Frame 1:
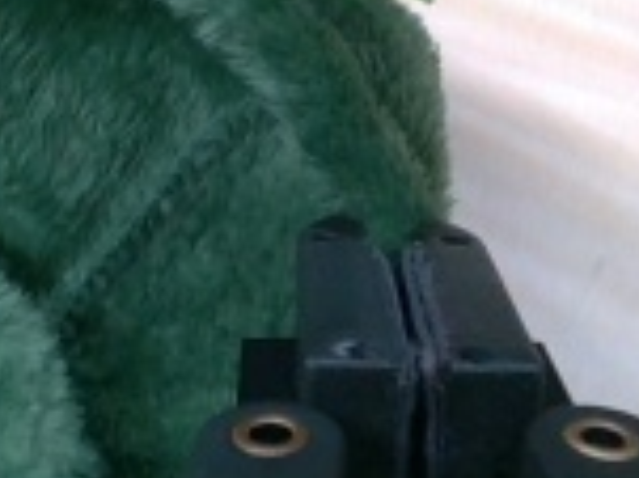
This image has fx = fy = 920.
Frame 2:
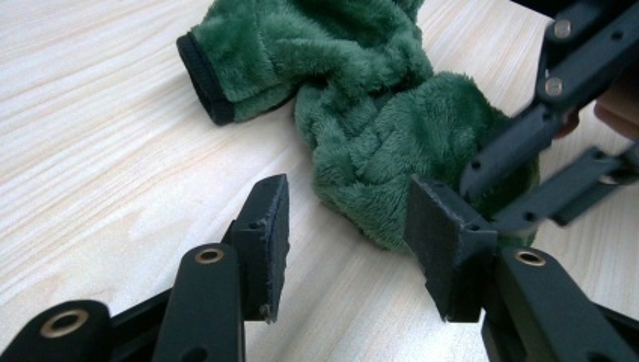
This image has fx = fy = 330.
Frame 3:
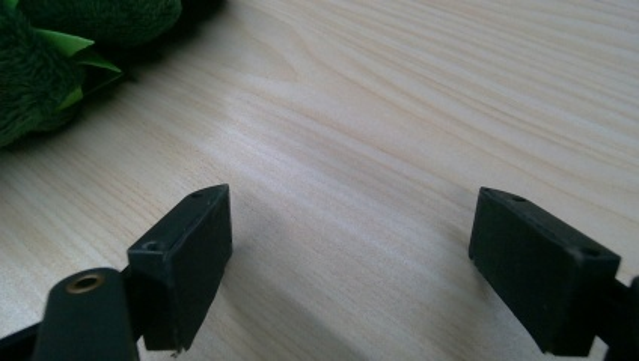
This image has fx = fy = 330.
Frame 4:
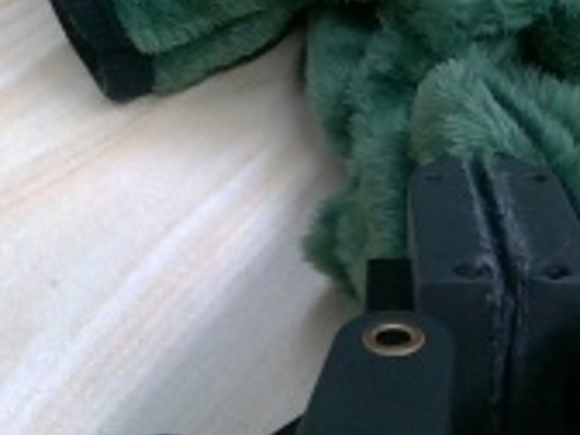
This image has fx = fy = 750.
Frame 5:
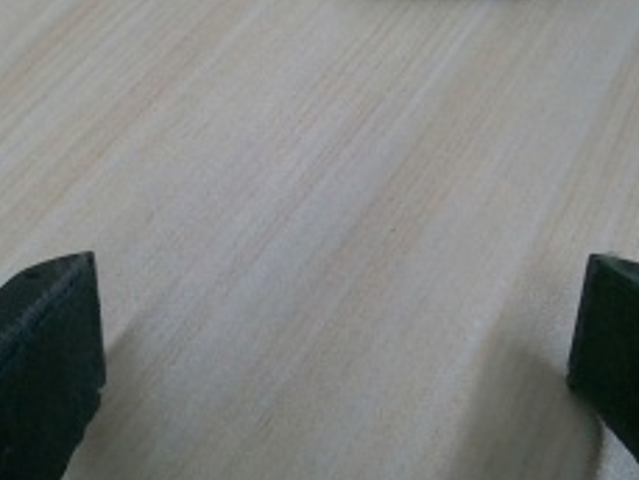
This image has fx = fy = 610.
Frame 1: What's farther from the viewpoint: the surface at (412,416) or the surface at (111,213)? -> The surface at (111,213) sits farther back.
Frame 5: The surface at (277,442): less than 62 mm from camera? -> No.
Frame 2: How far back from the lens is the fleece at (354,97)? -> The camera is 168 mm from the fleece at (354,97).
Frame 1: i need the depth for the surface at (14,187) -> That's 115 mm.
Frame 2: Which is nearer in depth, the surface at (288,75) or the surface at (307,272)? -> Closer: the surface at (307,272)
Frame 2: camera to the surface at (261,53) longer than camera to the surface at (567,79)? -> Yes.
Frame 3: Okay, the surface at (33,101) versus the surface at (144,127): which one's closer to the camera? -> Looks like the surface at (33,101).
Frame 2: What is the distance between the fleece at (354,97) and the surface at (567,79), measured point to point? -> About 88 mm apart.
